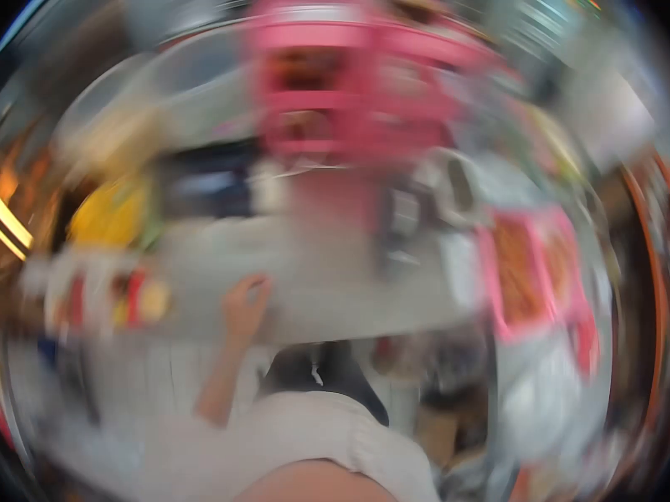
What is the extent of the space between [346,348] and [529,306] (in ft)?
2.955

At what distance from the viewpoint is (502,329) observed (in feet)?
1.461

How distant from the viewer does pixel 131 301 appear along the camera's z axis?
393mm

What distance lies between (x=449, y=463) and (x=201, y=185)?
1.277 meters

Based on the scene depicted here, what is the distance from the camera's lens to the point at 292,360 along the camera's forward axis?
113.6cm

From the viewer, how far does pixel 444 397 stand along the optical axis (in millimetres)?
831

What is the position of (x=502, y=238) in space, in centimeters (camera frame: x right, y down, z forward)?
(37.6, -3.1, 49.0)

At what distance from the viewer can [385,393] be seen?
1.145 meters

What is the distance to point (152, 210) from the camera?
0.479 meters

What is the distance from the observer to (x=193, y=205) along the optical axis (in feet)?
1.632

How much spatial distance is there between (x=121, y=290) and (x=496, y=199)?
2.731ft

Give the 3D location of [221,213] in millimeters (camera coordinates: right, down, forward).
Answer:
(-242, -81, 511)

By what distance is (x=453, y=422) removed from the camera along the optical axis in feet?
2.456

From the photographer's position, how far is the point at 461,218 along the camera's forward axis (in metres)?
0.445

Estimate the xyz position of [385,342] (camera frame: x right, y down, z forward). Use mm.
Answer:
(155, 276, 738)
